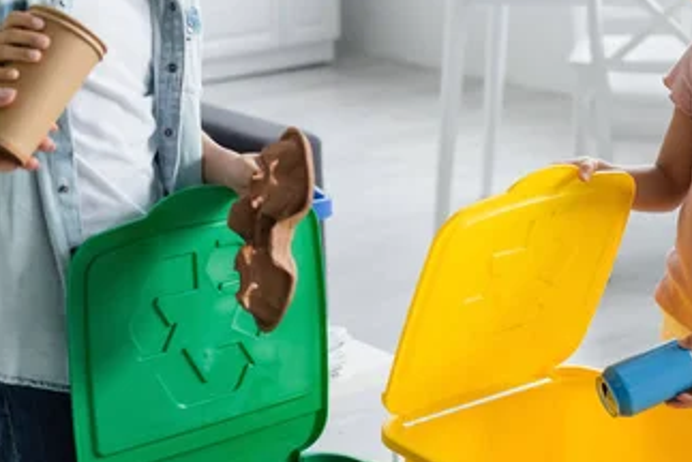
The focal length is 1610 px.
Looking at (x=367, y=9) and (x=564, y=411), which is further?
(x=367, y=9)

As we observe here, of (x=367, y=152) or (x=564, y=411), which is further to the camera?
(x=367, y=152)

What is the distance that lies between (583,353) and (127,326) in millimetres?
1948

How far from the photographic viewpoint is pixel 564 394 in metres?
1.88

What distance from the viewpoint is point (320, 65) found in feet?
20.8

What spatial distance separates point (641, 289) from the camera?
374 centimetres

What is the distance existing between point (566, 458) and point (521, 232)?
0.35 metres

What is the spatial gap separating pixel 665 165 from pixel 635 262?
2090mm

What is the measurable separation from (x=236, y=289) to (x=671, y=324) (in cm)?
55

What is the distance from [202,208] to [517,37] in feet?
14.5

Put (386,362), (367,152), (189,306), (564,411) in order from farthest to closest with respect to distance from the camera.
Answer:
(367,152)
(386,362)
(564,411)
(189,306)

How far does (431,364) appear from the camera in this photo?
67.4 inches

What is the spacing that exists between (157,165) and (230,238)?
122 millimetres

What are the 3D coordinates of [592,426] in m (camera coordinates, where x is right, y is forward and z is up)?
(0.29, 1.88, -0.23)

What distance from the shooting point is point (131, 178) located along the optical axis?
1.60 meters

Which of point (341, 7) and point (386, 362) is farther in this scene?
point (341, 7)

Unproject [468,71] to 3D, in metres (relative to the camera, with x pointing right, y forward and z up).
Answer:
(0.46, 6.09, 0.60)

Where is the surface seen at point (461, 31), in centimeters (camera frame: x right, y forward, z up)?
(27, 381, 47)

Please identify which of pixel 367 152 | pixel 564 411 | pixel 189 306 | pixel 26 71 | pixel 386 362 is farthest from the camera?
pixel 367 152

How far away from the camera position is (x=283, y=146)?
148 cm

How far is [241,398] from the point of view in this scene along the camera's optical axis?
65.1 inches

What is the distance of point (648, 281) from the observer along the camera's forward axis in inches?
149

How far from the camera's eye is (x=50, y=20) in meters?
1.35
